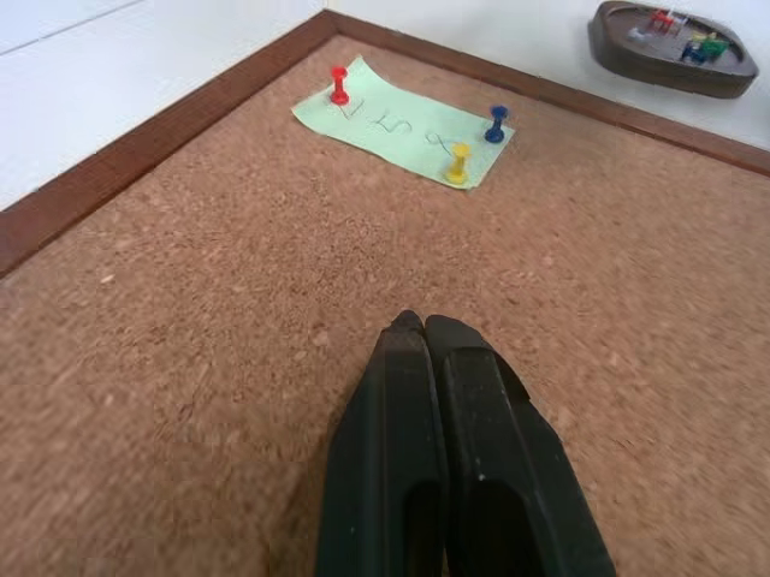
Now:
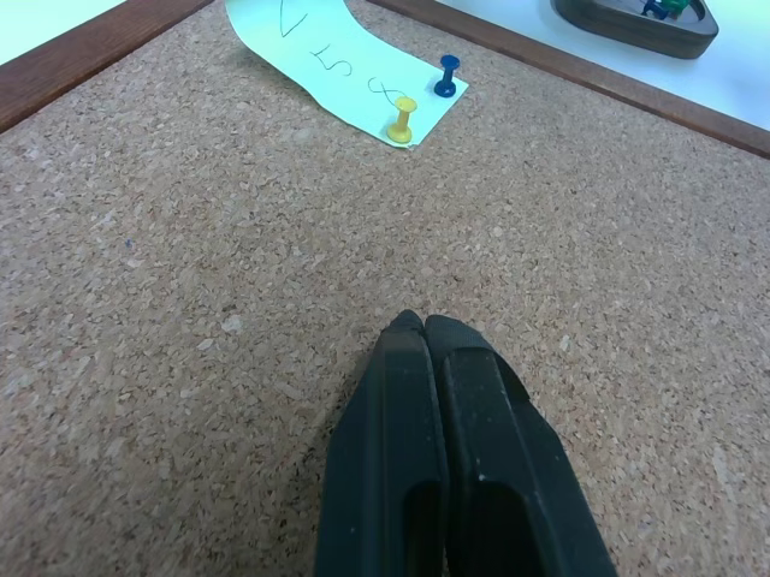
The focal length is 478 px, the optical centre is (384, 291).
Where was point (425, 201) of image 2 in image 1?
[481, 234]
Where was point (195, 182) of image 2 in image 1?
[284, 221]
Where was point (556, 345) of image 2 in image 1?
[606, 361]
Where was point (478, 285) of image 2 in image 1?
[532, 307]
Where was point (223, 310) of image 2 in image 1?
[313, 327]
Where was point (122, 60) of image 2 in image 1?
[219, 122]
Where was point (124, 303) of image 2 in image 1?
[233, 321]
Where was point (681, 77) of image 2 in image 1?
[721, 116]
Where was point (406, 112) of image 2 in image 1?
[461, 157]
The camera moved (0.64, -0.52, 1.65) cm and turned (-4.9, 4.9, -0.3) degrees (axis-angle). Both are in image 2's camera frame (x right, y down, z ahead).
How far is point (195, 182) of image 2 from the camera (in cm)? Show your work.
Match in image 1: (284, 221)
Lens distortion: small
Without the rotation = (284, 221) rotated by (4.9, -4.9, 0.3) degrees = (239, 176)
Shift in x = 239 - 195 = 44 px
Pixels from centre = 239 - 384 = -145 px
Depth = (focal length * move right - pixels from centre * move ahead) / shift = (478 * 0.64 - (-145) * 1.65) / 44 = (305.92 - (-239.25)) / 44 = 545.17 / 44 = 12.4 cm
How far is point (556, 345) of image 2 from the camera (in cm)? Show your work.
Match in image 1: (606, 361)
Lens distortion: small
Without the rotation = (606, 361) rotated by (4.9, -4.9, 0.3) degrees = (556, 319)
Shift in y = 319 - 345 = -26 px
Pixels from centre = 319 - 291 = 28 px
Depth = (focal length * move down - pixels from centre * move ahead) / shift = (478 * (-0.52) - 28 * 1.65) / (-26) = (-248.56 - 46.2) / (-26) = -294.76 / (-26) = 11.3 cm
